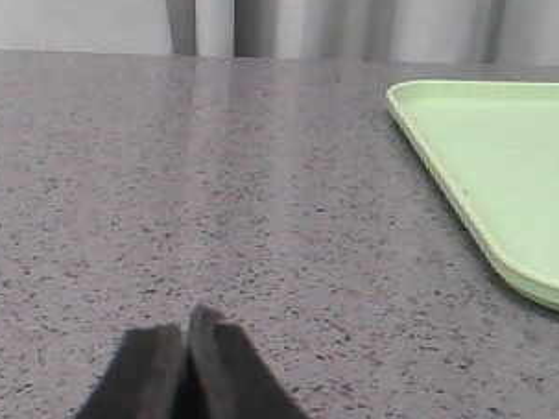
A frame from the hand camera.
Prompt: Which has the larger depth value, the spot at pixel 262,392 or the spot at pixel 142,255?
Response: spot at pixel 142,255

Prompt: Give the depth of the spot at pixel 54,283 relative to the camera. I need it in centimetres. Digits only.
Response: 32.6

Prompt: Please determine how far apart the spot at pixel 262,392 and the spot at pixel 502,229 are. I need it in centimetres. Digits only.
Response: 30.7

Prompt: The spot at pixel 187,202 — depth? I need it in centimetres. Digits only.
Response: 40.3

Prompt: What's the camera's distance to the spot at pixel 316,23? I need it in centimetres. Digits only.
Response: 66.0

